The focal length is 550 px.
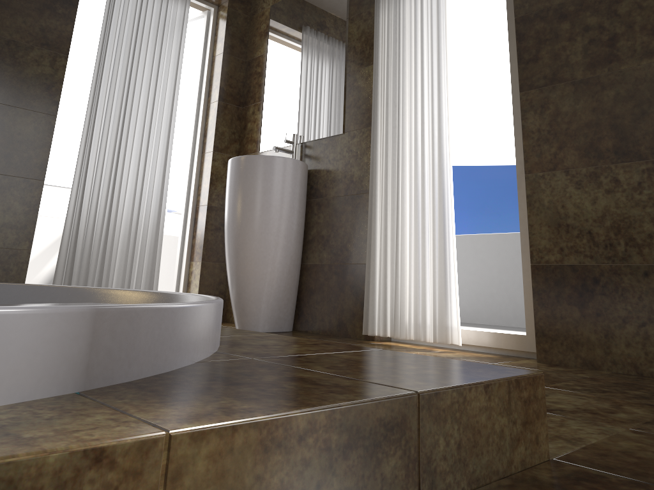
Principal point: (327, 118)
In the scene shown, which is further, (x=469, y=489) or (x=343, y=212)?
(x=343, y=212)

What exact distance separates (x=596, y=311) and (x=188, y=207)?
2.56 metres

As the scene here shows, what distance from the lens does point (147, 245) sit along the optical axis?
3.22 metres

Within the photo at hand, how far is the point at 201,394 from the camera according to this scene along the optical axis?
0.60 m

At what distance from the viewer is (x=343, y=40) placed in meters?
3.27

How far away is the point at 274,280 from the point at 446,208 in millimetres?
988

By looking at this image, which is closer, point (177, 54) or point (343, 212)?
point (343, 212)

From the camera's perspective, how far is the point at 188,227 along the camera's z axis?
3.62 m

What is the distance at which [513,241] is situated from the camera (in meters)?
4.94

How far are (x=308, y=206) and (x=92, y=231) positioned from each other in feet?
3.87

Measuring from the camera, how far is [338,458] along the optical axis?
0.56m

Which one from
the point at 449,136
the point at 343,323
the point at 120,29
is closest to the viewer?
the point at 449,136

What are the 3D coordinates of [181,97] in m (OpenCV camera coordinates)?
(-1.06, -0.15, 4.04)

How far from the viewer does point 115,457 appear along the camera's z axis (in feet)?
1.36

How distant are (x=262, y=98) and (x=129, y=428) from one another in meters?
3.34

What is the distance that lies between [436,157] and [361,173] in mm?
496

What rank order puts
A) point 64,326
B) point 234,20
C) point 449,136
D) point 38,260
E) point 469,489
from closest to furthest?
point 64,326 < point 469,489 < point 449,136 < point 234,20 < point 38,260

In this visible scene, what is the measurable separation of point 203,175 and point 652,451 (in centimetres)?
309

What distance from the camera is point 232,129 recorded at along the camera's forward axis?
382 cm

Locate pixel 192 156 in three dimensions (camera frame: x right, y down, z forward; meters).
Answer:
(-0.92, 0.26, 3.79)

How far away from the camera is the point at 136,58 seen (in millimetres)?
3362

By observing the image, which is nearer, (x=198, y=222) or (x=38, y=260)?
(x=198, y=222)

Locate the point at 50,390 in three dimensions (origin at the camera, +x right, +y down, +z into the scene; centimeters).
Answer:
(-28, 27, 55)
